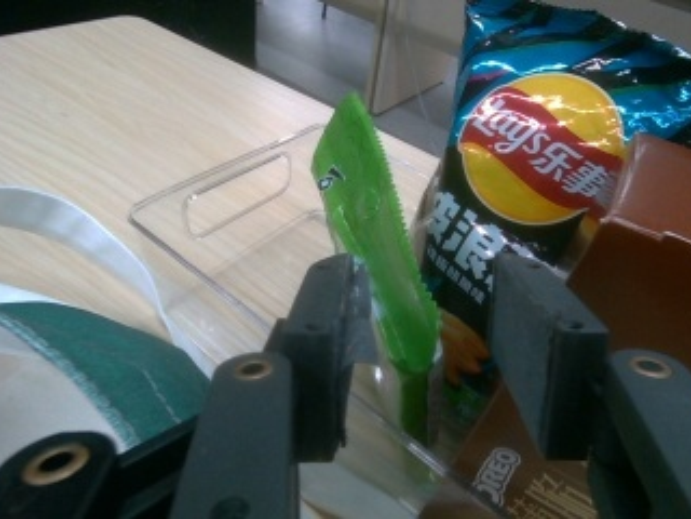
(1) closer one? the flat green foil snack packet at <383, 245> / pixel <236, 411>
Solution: Pixel <236, 411>.
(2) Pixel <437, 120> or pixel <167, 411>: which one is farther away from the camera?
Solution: Pixel <437, 120>.
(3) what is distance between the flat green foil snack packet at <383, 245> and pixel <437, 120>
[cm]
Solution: 182.4 centimeters.
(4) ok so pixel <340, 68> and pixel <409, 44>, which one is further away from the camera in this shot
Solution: Pixel <340, 68>.
